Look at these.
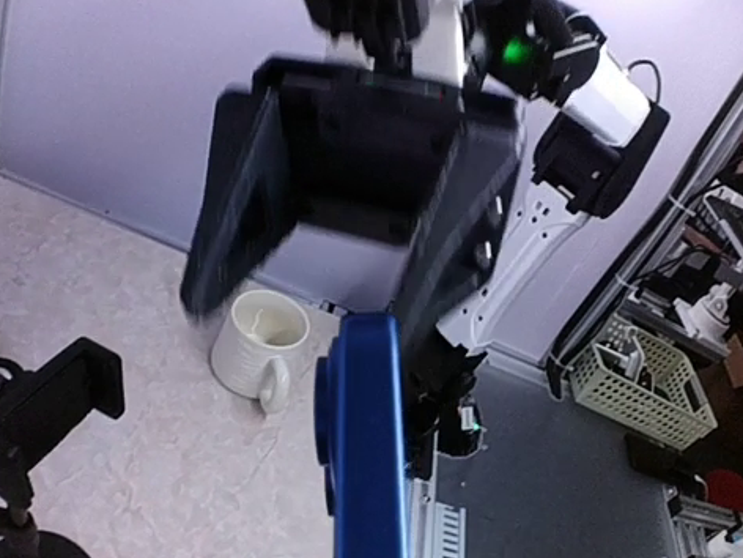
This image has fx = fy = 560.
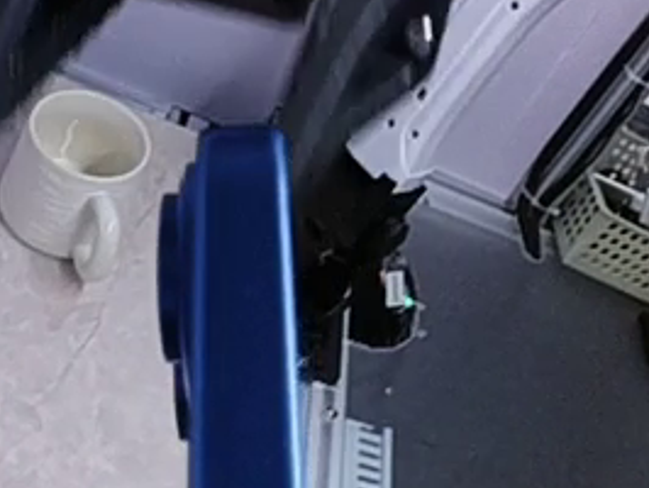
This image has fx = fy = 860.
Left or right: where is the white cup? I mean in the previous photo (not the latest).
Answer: left
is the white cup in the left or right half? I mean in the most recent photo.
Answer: left
